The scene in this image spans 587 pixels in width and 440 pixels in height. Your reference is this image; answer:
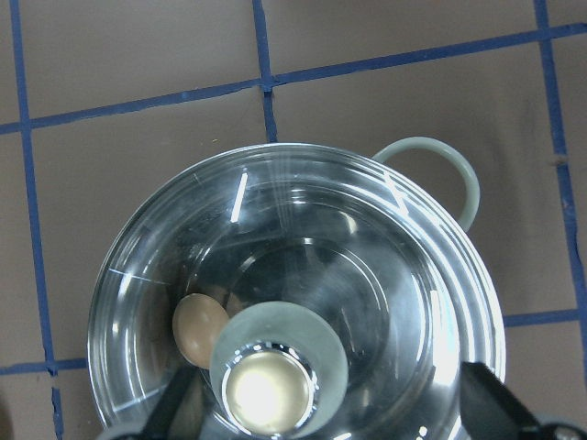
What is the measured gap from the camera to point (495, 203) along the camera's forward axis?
0.359m

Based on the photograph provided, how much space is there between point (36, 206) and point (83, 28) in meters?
0.179

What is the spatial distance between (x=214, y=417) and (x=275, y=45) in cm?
31.5

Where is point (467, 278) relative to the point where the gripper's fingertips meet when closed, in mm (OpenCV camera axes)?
(84, -26, 79)

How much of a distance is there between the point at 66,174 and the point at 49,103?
7.3 cm

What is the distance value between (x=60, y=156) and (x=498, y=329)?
1.323ft

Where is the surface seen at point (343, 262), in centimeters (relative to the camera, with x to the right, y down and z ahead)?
(3.5, 3.6, 33.5)

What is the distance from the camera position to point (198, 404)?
14.3 centimetres

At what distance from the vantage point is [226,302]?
33.8 centimetres

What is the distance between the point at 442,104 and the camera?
14.39 inches

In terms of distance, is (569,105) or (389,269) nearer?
(389,269)

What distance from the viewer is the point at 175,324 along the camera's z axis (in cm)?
31.3

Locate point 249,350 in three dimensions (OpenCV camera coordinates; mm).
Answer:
(-22, 61, 192)

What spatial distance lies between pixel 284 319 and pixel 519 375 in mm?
253

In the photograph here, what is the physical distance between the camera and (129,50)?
402 millimetres

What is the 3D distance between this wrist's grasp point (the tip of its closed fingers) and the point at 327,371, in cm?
4.8

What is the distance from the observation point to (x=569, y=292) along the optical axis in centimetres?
35.0

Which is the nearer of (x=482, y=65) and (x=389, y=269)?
(x=389, y=269)

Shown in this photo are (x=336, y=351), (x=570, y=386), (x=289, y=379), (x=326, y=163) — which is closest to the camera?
(x=289, y=379)

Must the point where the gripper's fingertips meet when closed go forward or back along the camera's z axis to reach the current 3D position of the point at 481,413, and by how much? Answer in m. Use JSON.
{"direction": "back", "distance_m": 0.033}

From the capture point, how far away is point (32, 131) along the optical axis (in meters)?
0.414

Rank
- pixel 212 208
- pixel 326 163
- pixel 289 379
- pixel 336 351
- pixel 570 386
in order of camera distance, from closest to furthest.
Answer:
pixel 289 379 → pixel 336 351 → pixel 326 163 → pixel 212 208 → pixel 570 386

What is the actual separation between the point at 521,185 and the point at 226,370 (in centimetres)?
29.0

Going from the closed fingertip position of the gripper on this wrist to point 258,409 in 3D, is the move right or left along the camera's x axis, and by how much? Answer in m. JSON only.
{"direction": "left", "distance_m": 0.029}

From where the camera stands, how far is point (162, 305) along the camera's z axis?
0.985ft

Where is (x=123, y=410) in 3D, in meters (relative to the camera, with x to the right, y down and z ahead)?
(-0.109, 0.120, 0.263)
